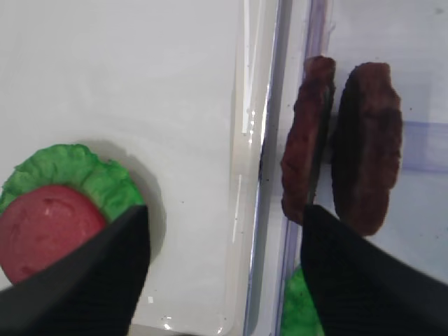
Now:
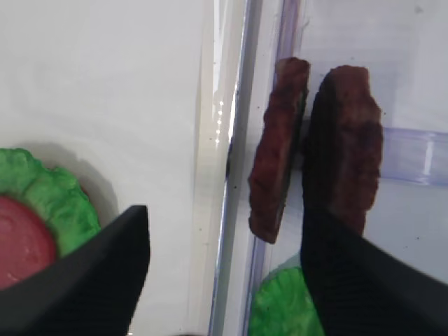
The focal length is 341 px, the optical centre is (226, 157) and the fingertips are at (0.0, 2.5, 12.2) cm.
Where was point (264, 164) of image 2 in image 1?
[294, 148]
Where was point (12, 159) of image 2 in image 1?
[73, 153]
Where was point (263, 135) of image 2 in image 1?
[293, 123]
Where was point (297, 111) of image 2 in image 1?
[324, 102]
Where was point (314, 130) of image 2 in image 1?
[341, 123]
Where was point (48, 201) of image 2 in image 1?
[102, 190]
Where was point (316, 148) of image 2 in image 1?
[343, 139]
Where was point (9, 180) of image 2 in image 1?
[69, 173]
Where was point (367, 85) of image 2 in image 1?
[388, 78]
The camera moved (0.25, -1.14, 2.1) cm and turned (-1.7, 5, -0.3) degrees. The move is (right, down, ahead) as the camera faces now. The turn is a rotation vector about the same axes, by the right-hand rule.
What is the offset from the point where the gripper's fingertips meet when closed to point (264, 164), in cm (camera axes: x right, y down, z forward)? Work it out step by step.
In image 1: (294, 148)
Lens distortion: small
Without the rotation = (294, 148) rotated by (1.7, -5, 0.3) degrees = (264, 138)
Parallax in y = 138 − 164 = -26 px
Pixels from centre = 138 − 157 = -19 px
Depth = (focal length × move down − pixels from centre × move ahead) ÷ parallax = (341 × (-1.14) − (-19) × 2.1) ÷ (-26) = (-388.74 − (-39.9)) ÷ (-26) = -348.84 ÷ (-26) = 13.4 cm
Right of the camera = (x − centre x) × depth ÷ focal length = (264 − 226) × 13.4 ÷ 341 = 1.5 cm
Down from the camera = (y − centre y) × depth ÷ focal length = (164 − 157) × 13.4 ÷ 341 = 0.3 cm
Offset = (right, down, depth) − fingertips = (1.5, 0.3, 13.4) − (0.0, 2.5, 12.2) = (1.5, -2.2, 1.2) cm
If I closed now, would that point be between the fingertips? no
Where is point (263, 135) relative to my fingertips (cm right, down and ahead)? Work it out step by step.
In image 1: (293, 123)
Lens distortion: small
Without the rotation = (293, 123) rotated by (1.7, -5, 0.3) degrees = (263, 114)
Parallax in y = 114 − 135 = -21 px
Pixels from centre = 114 − 157 = -43 px
Depth = (focal length × move down − pixels from centre × move ahead) ÷ parallax = (341 × (-1.14) − (-43) × 2.1) ÷ (-21) = (-388.74 − (-90.3)) ÷ (-21) = -298.44 ÷ (-21) = 14.2 cm
Right of the camera = (x − centre x) × depth ÷ focal length = (263 − 226) × 14.2 ÷ 341 = 1.5 cm
Down from the camera = (y − centre y) × depth ÷ focal length = (135 − 157) × 14.2 ÷ 341 = -0.9 cm
Offset = (right, down, depth) − fingertips = (1.5, -0.9, 14.2) − (0.0, 2.5, 12.2) = (1.5, -3.4, 2.0) cm
If I closed now, would that point be between the fingertips? no
